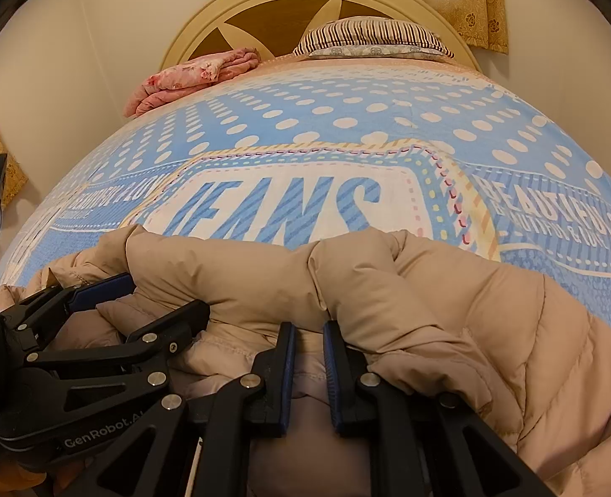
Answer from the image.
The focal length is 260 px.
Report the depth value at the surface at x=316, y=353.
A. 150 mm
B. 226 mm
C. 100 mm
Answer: C.
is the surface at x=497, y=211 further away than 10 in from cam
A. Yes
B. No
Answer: B.
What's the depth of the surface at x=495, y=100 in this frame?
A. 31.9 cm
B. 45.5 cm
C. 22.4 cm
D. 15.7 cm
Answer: A.
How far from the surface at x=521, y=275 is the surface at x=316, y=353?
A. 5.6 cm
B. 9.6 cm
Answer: B.
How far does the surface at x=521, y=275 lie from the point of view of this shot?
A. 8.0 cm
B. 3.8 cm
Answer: A.
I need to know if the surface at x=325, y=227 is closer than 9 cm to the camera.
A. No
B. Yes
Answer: A.
